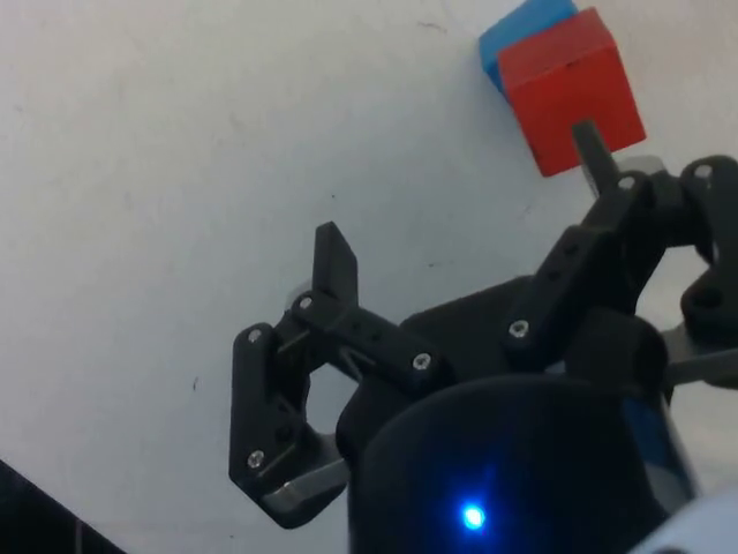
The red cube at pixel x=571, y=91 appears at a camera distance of 30.4cm.
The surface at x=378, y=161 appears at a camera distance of 44.2cm.
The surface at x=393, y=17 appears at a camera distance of 38.9cm.
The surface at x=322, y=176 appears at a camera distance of 45.0cm.
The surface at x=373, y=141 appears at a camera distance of 43.4cm.
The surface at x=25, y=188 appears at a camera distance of 47.0cm.
